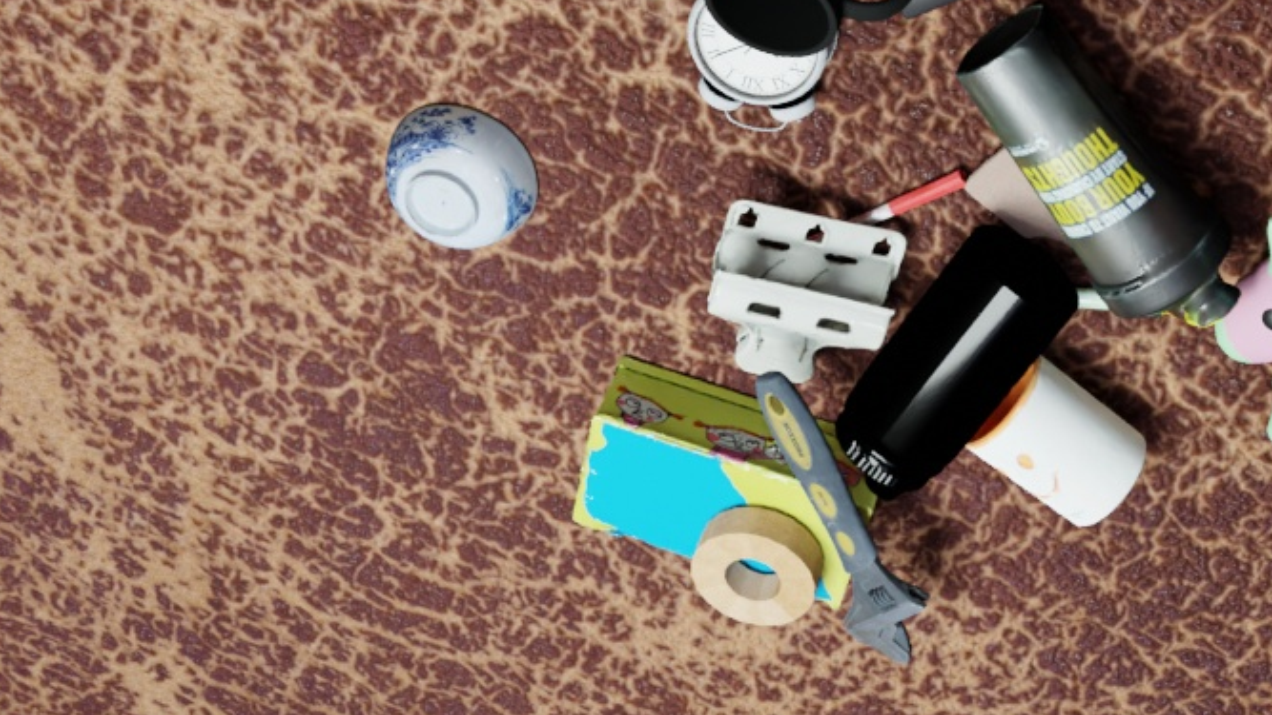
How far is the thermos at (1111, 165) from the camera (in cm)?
110.3
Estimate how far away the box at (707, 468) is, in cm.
131.8
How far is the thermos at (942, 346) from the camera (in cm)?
118.4
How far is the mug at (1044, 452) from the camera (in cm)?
122.9
